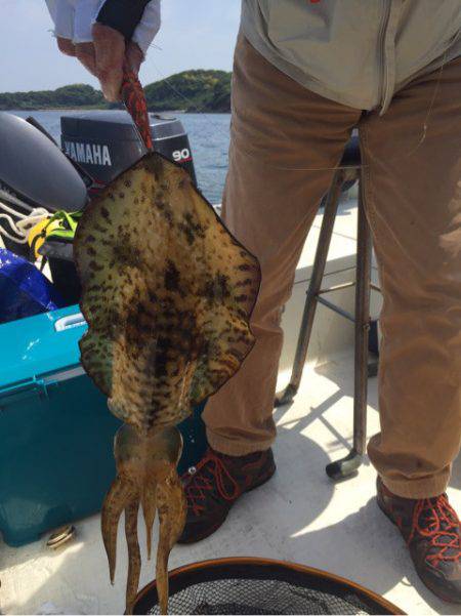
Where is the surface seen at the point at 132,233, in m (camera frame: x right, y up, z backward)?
(-0.15, 0.11, -0.77)

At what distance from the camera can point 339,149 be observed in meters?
1.57

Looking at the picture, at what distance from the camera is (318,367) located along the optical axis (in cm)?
282

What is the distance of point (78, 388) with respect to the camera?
1.66 meters

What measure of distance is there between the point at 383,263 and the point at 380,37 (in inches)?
24.3

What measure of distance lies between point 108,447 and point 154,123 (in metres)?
2.74

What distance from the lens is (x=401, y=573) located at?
64.2 inches

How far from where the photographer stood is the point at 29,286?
6.48ft

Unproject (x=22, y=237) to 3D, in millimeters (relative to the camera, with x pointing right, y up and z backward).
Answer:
(-1118, 379, -2713)

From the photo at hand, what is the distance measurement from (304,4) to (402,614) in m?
1.53

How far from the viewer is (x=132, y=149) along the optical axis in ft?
12.4

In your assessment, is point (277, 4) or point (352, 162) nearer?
point (277, 4)

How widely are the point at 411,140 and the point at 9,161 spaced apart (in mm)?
2738

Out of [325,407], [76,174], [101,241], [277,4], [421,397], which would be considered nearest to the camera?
[101,241]

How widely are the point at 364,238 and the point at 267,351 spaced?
0.57m

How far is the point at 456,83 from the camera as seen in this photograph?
51.9 inches

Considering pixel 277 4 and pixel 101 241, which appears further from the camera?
pixel 277 4

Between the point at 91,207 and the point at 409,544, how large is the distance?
151 cm

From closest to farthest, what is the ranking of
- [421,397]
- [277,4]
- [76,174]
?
[277,4] → [421,397] → [76,174]

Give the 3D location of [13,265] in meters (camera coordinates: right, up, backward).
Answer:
(-0.83, 0.16, -1.95)

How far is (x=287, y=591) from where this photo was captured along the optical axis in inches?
56.1

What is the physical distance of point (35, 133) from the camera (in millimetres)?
3412
